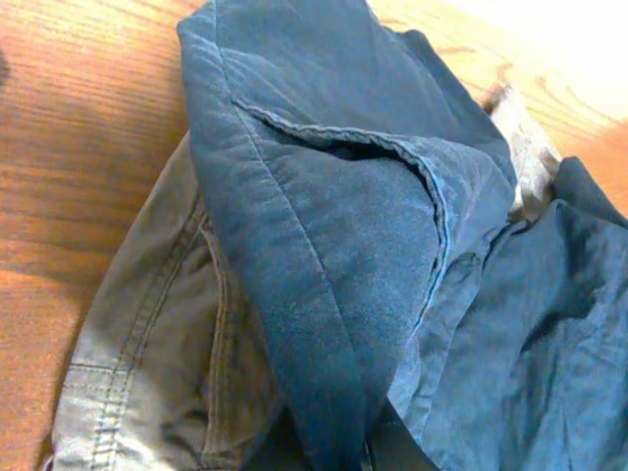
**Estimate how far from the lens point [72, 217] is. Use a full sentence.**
From the viewpoint of this photo, point [72, 217] is 9.7 in away.

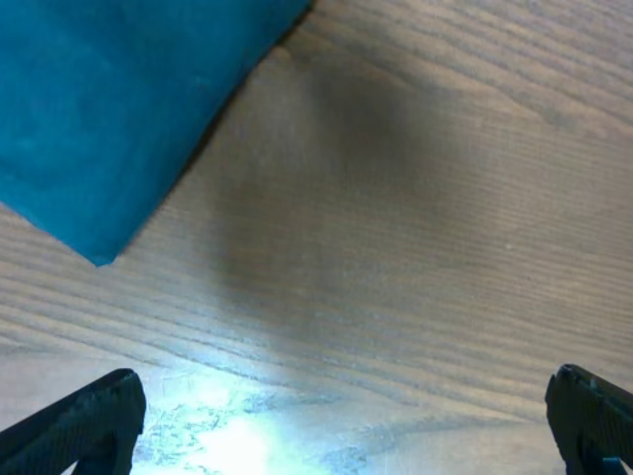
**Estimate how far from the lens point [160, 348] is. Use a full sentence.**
From the viewpoint of this photo, point [160, 348] is 8.8 in away.

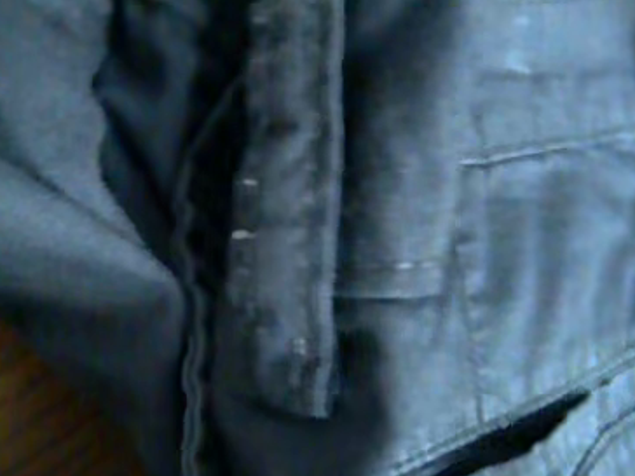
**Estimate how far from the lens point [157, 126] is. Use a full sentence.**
From the viewpoint of this photo, point [157, 126] is 3.8 in away.

